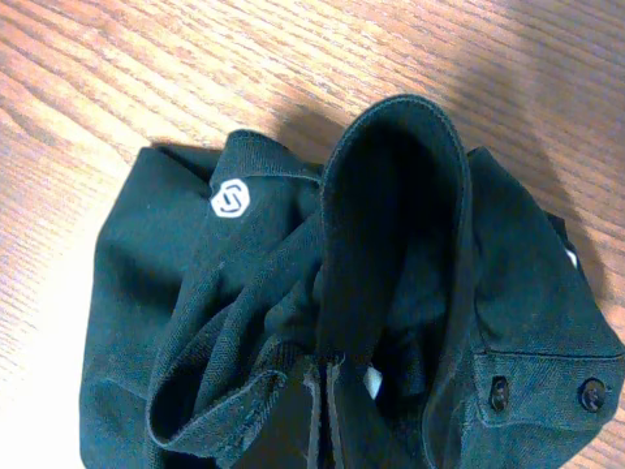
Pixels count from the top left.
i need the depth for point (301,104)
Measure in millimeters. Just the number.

229

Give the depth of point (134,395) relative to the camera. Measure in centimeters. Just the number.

18.0

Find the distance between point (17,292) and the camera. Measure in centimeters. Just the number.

24.2

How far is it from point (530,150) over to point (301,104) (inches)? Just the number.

4.9

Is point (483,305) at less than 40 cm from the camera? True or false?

True.

